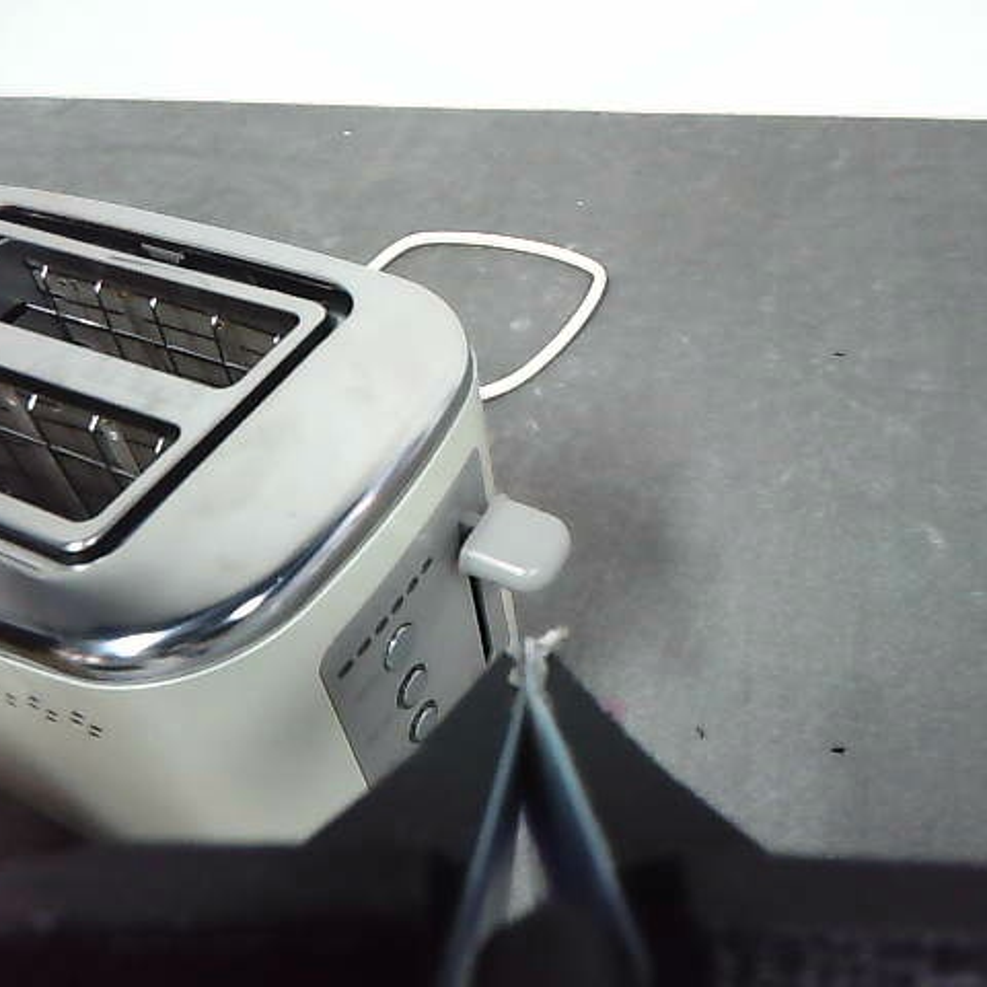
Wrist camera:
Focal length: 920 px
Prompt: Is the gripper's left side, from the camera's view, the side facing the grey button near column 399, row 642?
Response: yes

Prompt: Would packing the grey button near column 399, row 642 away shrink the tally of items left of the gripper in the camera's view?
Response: yes

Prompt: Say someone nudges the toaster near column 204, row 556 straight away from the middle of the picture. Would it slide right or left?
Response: left

